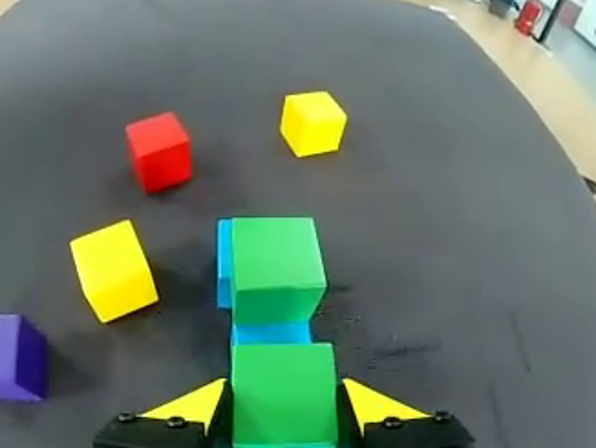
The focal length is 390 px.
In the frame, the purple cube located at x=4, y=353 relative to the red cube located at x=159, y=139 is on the left.
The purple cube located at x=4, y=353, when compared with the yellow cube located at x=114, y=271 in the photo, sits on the left.
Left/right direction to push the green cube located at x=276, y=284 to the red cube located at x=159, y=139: left.
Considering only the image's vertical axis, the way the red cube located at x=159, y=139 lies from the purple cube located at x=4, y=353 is up.
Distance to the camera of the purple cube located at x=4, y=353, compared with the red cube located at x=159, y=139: closer.
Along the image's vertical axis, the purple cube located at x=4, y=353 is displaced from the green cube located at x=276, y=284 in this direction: down.
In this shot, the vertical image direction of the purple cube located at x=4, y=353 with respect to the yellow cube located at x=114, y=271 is down.
